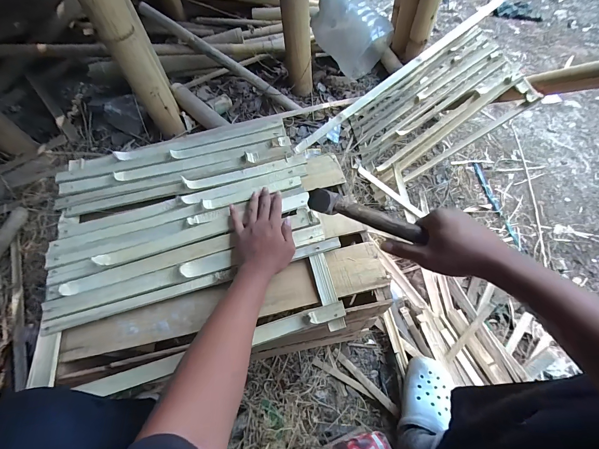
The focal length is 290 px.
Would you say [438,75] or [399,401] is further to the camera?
[438,75]

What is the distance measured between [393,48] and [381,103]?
0.919 ft

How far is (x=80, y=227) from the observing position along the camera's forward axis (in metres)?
0.571

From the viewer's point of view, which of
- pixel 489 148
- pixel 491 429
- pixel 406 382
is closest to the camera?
pixel 491 429

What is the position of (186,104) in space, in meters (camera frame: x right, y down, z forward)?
(-0.430, -0.455, 1.095)

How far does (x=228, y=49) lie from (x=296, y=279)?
40.78 inches

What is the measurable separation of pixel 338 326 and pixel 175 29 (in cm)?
115.8

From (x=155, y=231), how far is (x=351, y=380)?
608 millimetres

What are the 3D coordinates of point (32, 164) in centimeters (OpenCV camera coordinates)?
(-90.3, -20.3, 97.9)

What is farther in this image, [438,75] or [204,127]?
[204,127]

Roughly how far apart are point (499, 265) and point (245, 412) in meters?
0.635

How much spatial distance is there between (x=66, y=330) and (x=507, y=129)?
1514 millimetres

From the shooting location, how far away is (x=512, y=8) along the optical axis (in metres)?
1.593

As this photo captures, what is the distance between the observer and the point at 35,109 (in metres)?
1.134

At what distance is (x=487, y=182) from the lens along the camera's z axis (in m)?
1.046

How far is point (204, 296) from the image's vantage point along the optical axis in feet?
1.695

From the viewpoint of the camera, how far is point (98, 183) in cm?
61.0

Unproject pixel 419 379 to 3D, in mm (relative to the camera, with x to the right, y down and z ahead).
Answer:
(274, 356, 663)

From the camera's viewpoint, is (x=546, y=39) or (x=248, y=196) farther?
(x=546, y=39)

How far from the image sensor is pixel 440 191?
1.030 meters

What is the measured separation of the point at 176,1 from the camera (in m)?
1.296

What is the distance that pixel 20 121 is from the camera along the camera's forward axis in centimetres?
110.7

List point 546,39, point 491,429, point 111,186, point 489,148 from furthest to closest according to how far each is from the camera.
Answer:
point 546,39 > point 489,148 > point 111,186 > point 491,429
